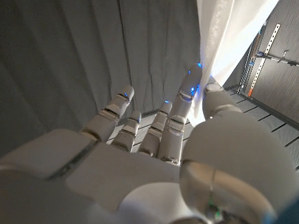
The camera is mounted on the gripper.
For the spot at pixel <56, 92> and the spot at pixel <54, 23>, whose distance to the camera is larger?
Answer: the spot at pixel <56, 92>
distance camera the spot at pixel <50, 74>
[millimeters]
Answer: 573mm
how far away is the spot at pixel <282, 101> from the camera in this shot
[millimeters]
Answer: 1760mm
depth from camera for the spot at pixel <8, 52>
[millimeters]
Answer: 506mm
